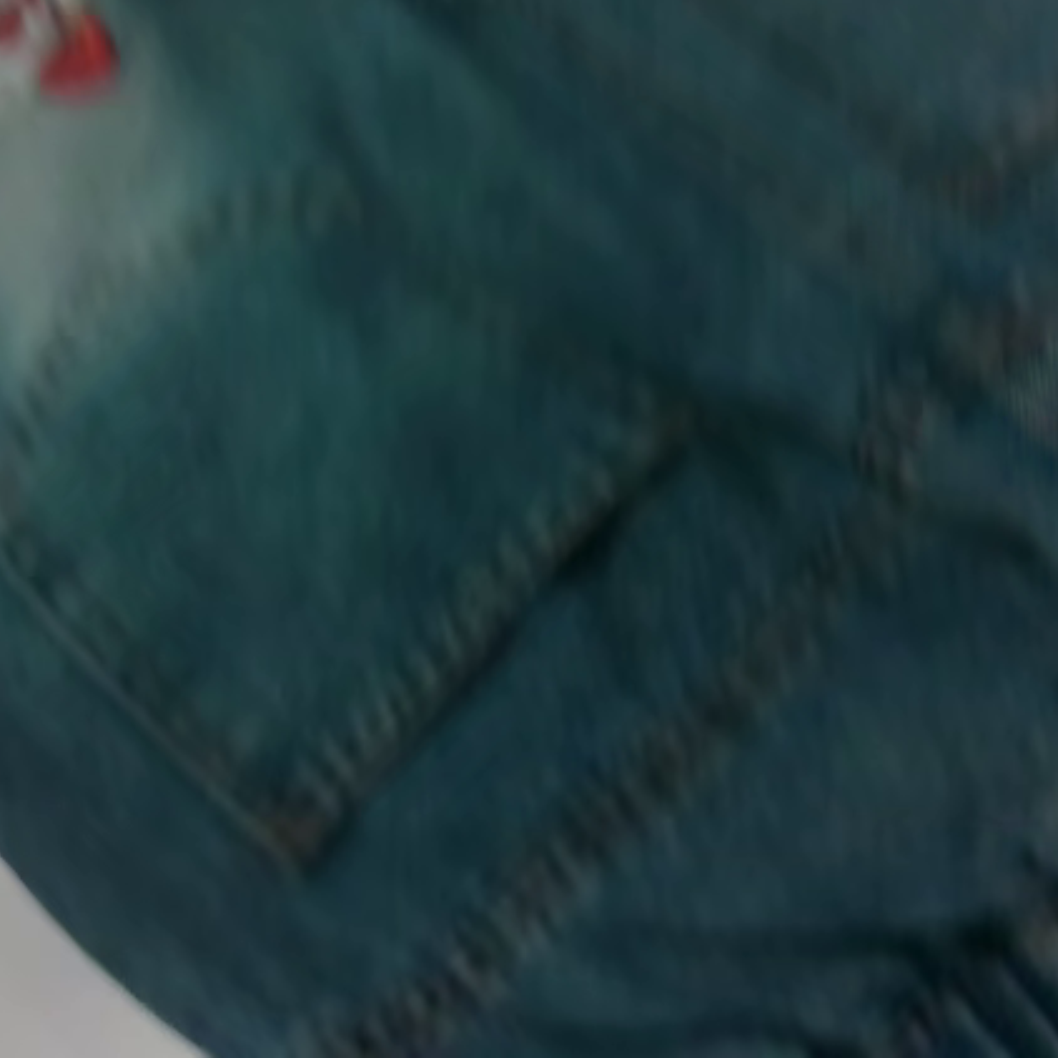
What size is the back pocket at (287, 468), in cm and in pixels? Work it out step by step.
True size ≈ 10.7 cm
Edges: (104, 686), (433, 297)
Size in pixels = √((433 - 104)² + (686 - 297)²) = 509 px
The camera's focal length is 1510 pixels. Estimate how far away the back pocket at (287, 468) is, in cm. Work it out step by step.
Depth = focal length × true size / size in pixels = 1510 × 10.7 / 509 = 31.7 cm
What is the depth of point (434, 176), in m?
0.34
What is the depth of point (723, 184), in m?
0.31
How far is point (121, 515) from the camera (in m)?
0.33
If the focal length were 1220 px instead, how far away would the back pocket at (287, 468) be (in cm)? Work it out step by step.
Depth = focal length × true size / size in pixels = 1220 × 10.7 / 509 = 25.6 cm
